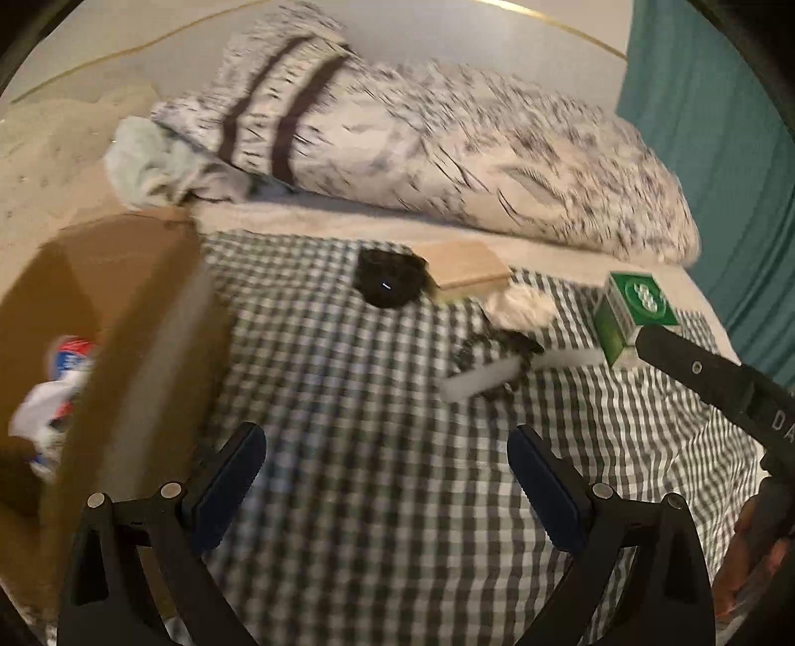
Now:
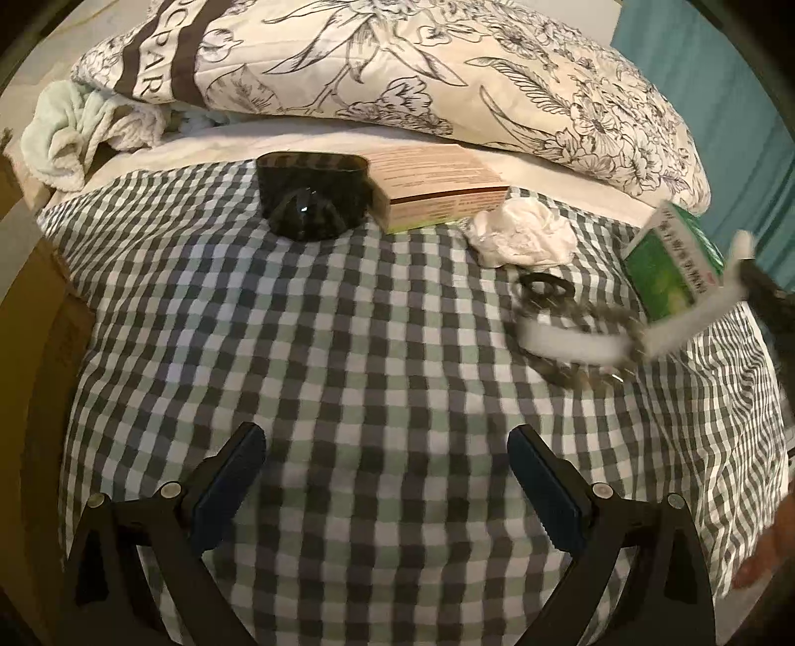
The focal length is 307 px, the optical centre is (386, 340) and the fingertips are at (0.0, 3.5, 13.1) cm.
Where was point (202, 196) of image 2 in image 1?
[306, 264]
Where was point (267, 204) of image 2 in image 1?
[360, 281]
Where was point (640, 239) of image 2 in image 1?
[600, 302]
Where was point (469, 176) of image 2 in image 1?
[486, 269]
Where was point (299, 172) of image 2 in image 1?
[386, 266]
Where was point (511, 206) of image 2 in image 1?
[510, 293]
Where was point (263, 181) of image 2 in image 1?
[359, 267]
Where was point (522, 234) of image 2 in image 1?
[514, 312]
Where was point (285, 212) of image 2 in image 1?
[375, 289]
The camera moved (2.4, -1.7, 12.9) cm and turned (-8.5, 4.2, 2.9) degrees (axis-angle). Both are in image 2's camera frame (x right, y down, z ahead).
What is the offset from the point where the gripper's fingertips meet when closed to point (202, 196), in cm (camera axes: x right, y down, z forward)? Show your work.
Match in image 1: (306, 264)
Lens distortion: too large to triangulate
Estimated depth ≈ 20.0 cm
Right of the camera ≈ -15.2 cm
Down from the camera ≈ -11.9 cm
From the fingertips = (right, down, depth) - fingertips = (-15.2, -11.9, 20.0) - (0.0, 3.5, 13.1) = (-15.2, -15.4, 6.9) cm
Between the fingers? no
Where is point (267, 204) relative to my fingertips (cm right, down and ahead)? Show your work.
Match in image 1: (360, 281)
Lens distortion: too large to triangulate
Estimated depth ≈ 17.4 cm
Right of the camera ≈ -7.7 cm
Down from the camera ≈ -8.8 cm
From the fingertips = (right, down, depth) - fingertips = (-7.7, -8.8, 17.4) - (0.0, 3.5, 13.1) = (-7.7, -12.3, 4.3) cm
Between the fingers? no
